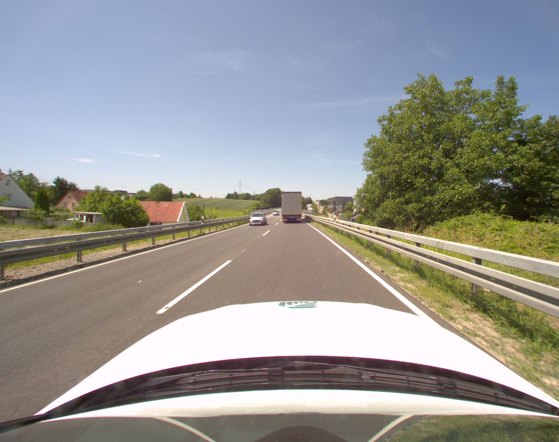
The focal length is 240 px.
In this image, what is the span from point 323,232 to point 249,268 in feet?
35.9

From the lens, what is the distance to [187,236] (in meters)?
16.0

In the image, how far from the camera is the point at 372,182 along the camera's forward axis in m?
21.3

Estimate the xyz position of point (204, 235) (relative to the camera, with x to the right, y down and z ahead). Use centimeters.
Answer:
(-515, 95, 1713)

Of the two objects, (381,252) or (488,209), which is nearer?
(381,252)

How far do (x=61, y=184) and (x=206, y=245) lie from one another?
92852 mm

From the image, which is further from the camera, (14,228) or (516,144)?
(14,228)

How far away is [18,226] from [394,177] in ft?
135

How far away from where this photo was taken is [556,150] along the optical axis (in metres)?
13.0

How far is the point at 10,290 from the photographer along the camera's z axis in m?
5.42

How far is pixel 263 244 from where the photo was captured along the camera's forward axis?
37.1 feet

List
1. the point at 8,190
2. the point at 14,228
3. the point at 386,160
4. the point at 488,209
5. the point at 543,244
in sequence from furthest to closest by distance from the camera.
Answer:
the point at 8,190 → the point at 14,228 → the point at 386,160 → the point at 488,209 → the point at 543,244

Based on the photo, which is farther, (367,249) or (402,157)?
(402,157)

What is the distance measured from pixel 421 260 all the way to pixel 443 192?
11266mm

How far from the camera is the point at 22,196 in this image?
45.5 m

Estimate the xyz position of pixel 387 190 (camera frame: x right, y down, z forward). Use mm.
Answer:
(8987, -2504, 19043)

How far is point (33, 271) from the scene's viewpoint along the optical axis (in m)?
7.04

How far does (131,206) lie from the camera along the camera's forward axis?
119ft

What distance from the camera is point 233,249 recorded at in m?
9.87

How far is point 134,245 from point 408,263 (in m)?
12.7

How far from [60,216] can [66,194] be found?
23.3m

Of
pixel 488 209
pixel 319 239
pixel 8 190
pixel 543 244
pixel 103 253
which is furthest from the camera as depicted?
pixel 8 190

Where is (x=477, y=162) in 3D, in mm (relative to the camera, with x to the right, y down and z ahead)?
(11253, -3259, 12650)
